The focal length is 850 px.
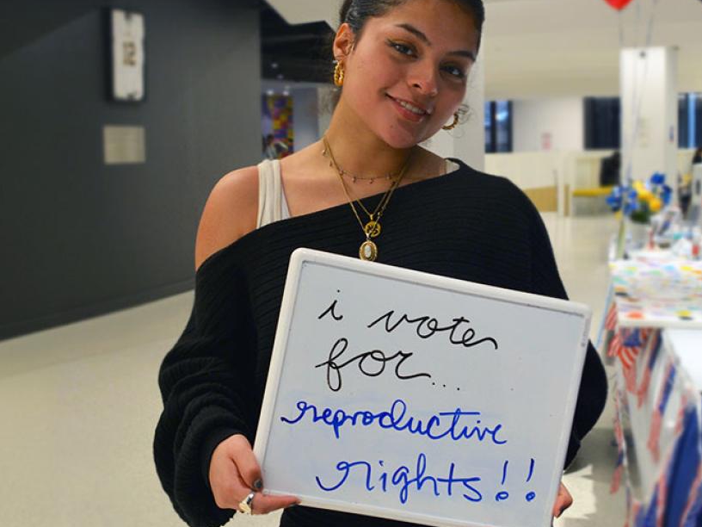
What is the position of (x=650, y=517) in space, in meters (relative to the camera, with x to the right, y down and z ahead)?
(0.58, 0.49, 1.62)

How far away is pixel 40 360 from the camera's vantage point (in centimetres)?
252

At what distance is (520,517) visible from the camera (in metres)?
0.64

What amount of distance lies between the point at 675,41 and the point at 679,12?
4.26 ft

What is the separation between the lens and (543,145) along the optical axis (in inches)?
41.3

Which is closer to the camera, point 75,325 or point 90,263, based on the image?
point 90,263

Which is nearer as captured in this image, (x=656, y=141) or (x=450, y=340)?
(x=450, y=340)

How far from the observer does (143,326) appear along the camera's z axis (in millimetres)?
1144

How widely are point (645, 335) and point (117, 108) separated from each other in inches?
61.0

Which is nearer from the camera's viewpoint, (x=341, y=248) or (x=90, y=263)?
(x=341, y=248)

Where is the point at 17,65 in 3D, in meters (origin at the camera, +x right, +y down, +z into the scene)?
(-1.53, -0.91, 4.02)

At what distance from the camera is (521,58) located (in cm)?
107

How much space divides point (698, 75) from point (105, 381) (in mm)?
2372

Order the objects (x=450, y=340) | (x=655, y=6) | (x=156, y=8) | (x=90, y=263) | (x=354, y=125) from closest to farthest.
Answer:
(x=450, y=340)
(x=354, y=125)
(x=156, y=8)
(x=90, y=263)
(x=655, y=6)

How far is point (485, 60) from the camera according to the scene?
912 millimetres

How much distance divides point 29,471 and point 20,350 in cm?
52

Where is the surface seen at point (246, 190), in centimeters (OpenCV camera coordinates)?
(-9, -6, 73)

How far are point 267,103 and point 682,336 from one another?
1358 millimetres

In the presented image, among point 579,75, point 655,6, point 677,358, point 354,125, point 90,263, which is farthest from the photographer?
point 655,6

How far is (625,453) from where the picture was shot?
7.77ft

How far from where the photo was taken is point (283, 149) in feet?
2.58

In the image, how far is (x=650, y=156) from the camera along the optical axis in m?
8.01

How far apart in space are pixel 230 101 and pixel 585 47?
69.6 inches
